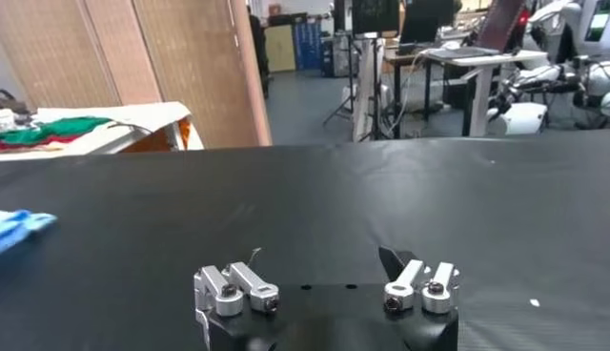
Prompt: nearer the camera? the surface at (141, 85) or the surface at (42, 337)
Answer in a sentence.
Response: The surface at (141, 85) and the surface at (42, 337) differ in depth, and the closer of them is the surface at (42, 337).

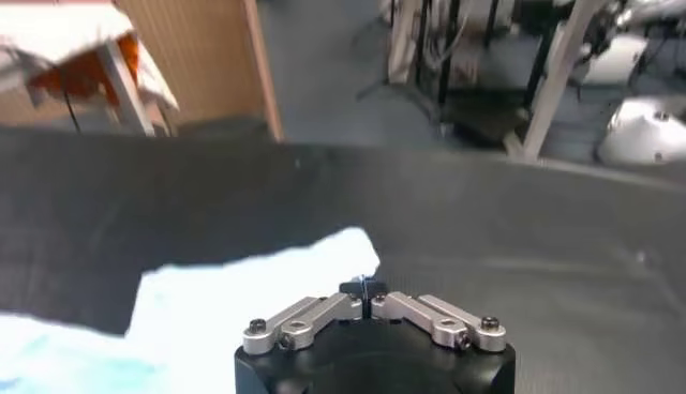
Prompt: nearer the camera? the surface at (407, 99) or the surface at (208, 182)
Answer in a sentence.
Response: The surface at (407, 99) and the surface at (208, 182) differ in depth, and the closer of them is the surface at (208, 182).

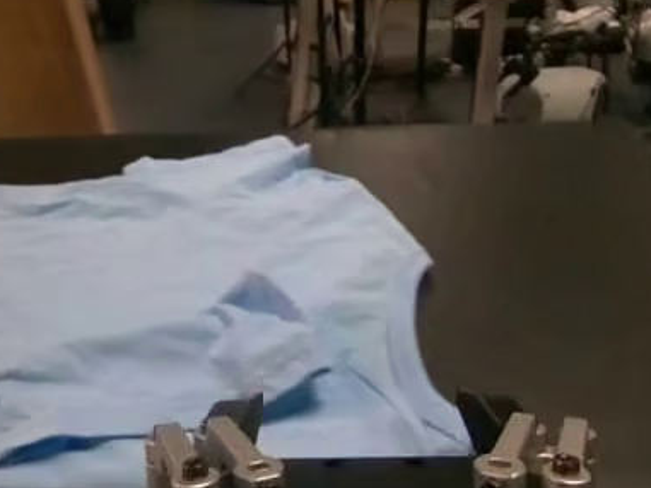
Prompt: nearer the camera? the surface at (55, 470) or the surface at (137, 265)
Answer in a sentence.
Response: The surface at (55, 470) and the surface at (137, 265) differ in depth, and the closer of them is the surface at (55, 470).

